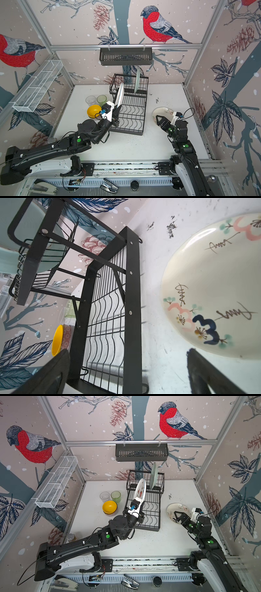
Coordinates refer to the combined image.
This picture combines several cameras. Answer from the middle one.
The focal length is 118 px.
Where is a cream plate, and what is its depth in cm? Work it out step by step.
Location: (233, 285)
Endpoints: (229, 217), (229, 357)
Size in pixels = 357 - 217 = 140 px
Actual size: about 19.2 cm
Distance = focal length * actual size / size in pixels = 118 * 19.2 / 140 = 16.2 cm
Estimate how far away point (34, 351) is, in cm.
69.1
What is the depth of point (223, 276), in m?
0.184
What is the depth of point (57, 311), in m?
0.865
